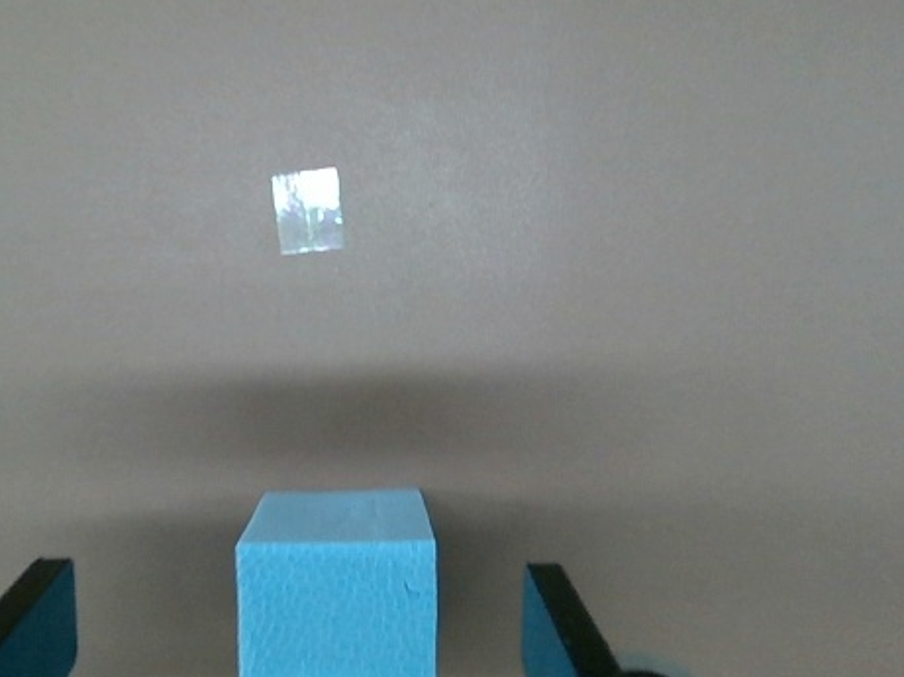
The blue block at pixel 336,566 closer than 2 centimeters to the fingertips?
No
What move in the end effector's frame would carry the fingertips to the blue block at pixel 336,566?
0.7 centimeters right, 2.1 centimeters down, 4.9 centimeters forward
